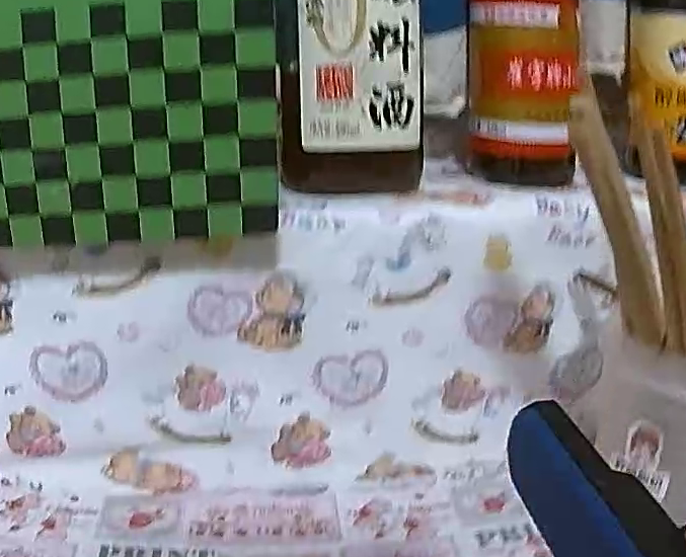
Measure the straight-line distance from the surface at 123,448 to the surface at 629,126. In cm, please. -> 33.8
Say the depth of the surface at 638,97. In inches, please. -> 13.0
